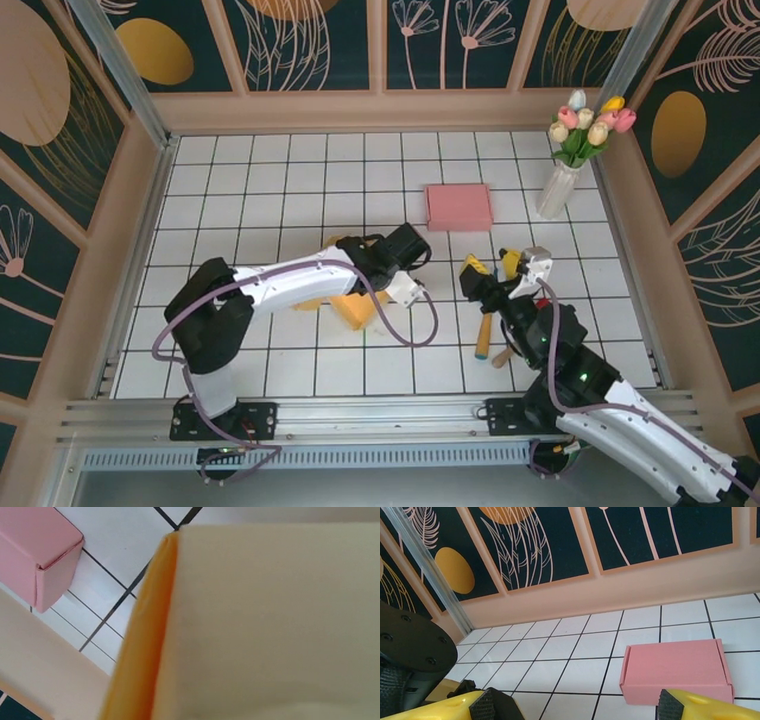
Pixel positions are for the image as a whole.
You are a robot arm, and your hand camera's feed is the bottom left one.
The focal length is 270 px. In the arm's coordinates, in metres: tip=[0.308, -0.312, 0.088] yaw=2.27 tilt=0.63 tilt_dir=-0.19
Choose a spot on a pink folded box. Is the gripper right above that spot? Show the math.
Pink folded box: pixel (34, 547)
Where the gripper would land: (300, 580)
Error right in the picture: about -0.175 m
Error up in the picture: about -0.014 m (measured in the arm's xy plane; from this camera angle, the point appears above the landing spot)
Picture right, in the arm's axes = (cos(yaw), sin(yaw)) = (cos(2.27), sin(2.27)) = (-0.644, 0.765)
Picture up, in the arm's axes = (-sin(yaw), cos(yaw)) = (-0.765, -0.644)
Move = error right * picture right + error up * picture up = -0.175 * (-0.644, 0.765) + (-0.014) * (-0.765, -0.644) = (0.123, -0.125) m
Goal = tip + move = (0.308, -0.312) + (0.123, -0.125) = (0.431, -0.437) m
Length of the move = sqrt(0.123^2 + (-0.125)^2) = 0.175 m
Lined up (within 0.02 m)? 0.175 >= 0.02, so no
